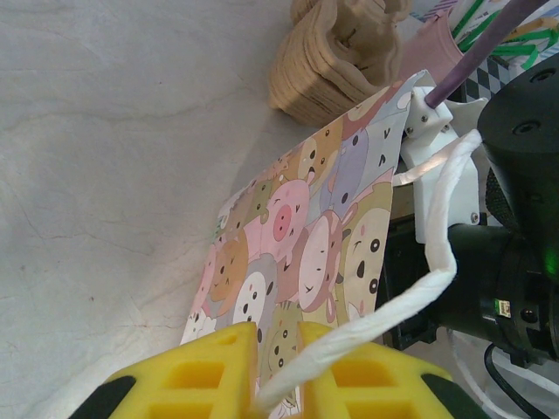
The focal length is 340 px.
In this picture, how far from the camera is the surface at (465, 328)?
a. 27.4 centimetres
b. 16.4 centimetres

b

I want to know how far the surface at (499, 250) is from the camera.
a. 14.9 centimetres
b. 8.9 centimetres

a

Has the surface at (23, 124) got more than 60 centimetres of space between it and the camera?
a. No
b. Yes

a

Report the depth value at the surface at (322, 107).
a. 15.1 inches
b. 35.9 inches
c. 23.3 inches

a

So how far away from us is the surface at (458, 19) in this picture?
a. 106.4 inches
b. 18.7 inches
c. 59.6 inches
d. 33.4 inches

b

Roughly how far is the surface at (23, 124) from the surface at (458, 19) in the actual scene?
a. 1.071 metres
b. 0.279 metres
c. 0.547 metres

c

